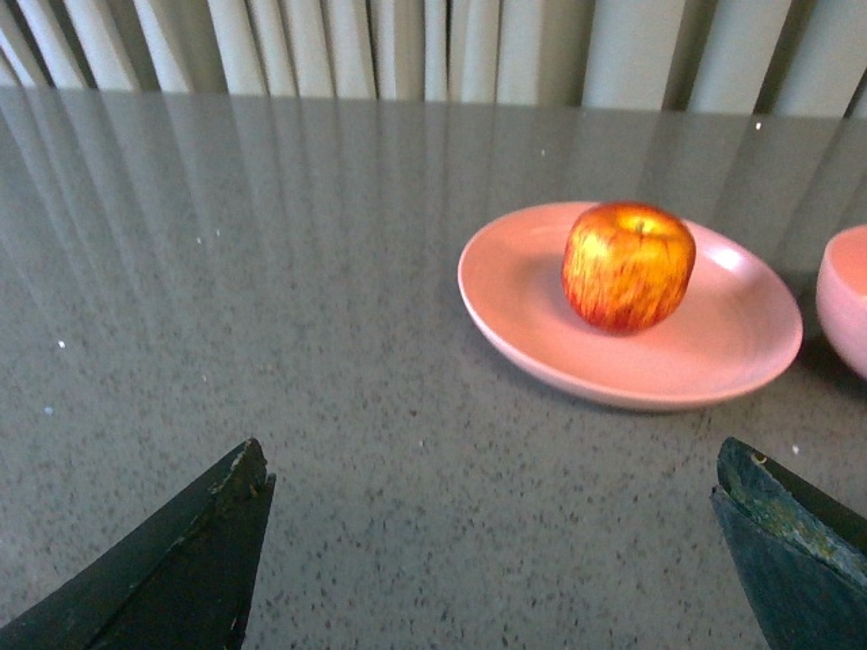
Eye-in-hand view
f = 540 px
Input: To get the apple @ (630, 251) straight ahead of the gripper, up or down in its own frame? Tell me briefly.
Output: You'd move down.
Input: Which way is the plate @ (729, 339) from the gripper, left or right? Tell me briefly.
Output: It's right for the plate @ (729, 339).
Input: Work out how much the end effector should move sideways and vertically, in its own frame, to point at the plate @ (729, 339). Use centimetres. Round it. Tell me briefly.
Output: Go 16 cm to the right and 9 cm down.
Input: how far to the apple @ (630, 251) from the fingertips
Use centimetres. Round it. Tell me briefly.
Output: I'd put it at 21 cm.
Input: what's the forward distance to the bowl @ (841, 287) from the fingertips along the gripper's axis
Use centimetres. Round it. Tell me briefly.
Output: About 17 cm, forward only.
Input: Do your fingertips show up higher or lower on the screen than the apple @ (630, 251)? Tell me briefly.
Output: The fingertips are lower in the frame.
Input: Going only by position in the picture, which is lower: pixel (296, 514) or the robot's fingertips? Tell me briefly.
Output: In the picture, pixel (296, 514) appears lower than the robot's fingertips.
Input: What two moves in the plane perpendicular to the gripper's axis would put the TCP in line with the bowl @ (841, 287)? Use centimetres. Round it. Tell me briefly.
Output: Go 20 cm to the right and 5 cm down.
